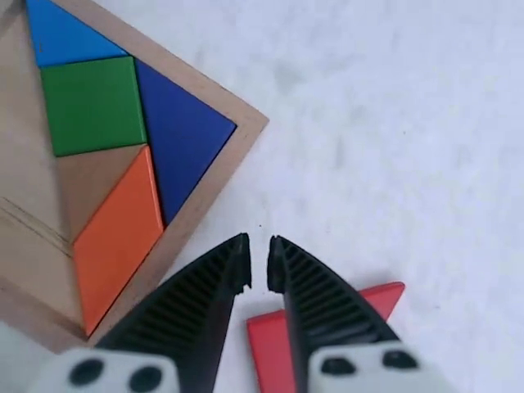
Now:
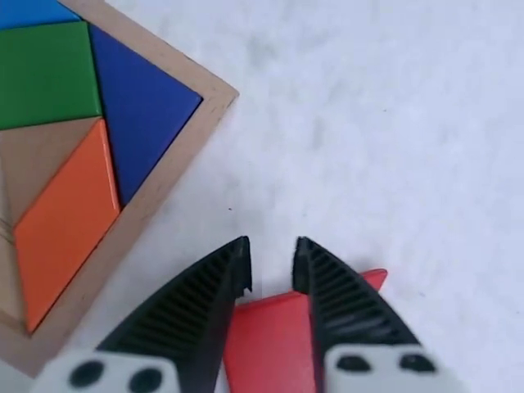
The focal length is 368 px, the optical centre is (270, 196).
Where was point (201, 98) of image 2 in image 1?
[235, 125]
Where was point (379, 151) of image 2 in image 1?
[398, 171]
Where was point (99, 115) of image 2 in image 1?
[144, 142]
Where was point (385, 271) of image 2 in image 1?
[402, 284]
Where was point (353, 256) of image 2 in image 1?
[373, 270]
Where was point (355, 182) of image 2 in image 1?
[375, 200]
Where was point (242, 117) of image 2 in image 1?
[272, 141]
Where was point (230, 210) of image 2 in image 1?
[260, 226]
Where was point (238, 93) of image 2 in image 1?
[268, 120]
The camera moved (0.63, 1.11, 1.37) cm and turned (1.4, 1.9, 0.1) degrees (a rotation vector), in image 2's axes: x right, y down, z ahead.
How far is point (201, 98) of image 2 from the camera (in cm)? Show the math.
Same point in image 1: (235, 125)
Lens distortion: small
With the camera's turn undone = (235, 125) rotated by (-1.4, -1.9, -0.1) degrees = (223, 134)
Parallax in y = 134 - 98 = 36 px
Pixels from centre = 134 - 196 = -62 px
Depth = (focal length * move down - pixels from centre * move ahead) / parallax = (368 * 1.11 - (-62) * 1.37) / 36 = (408.48 - (-84.94)) / 36 = 493.42 / 36 = 13.7 cm
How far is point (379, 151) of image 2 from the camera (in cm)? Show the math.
Same point in image 1: (398, 171)
Lens distortion: small
With the camera's turn undone = (398, 171) rotated by (-1.4, -1.9, -0.1) degrees = (384, 180)
Parallax in y = 180 - 151 = 29 px
Pixels from centre = 180 - 196 = -16 px
Depth = (focal length * move down - pixels from centre * move ahead) / parallax = (368 * 1.11 - (-16) * 1.37) / 29 = (408.48 - (-21.92)) / 29 = 430.4 / 29 = 14.8 cm
